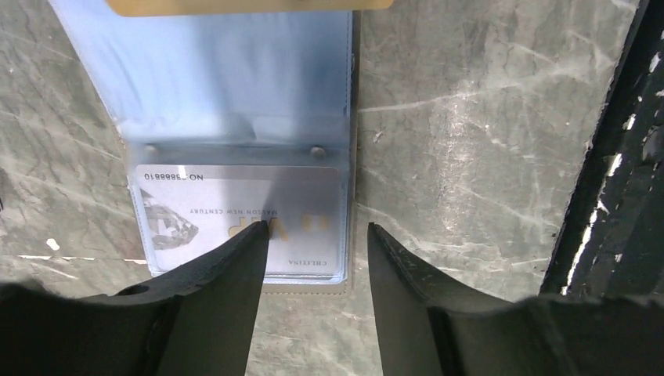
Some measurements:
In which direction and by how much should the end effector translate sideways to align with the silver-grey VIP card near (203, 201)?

left: 4.9 cm

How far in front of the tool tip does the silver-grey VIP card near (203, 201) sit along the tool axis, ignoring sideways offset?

0.7 cm

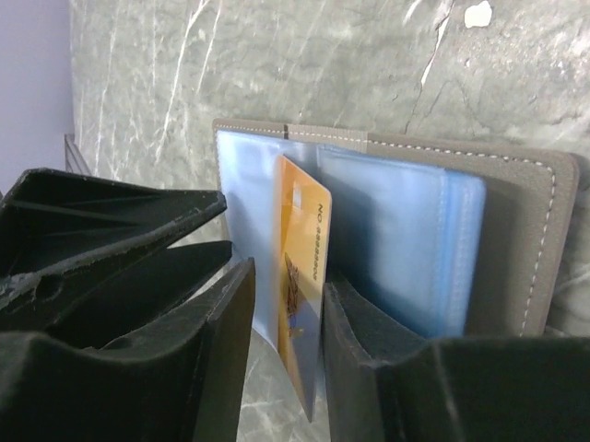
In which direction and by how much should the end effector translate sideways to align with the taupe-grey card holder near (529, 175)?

right: 6.0 cm

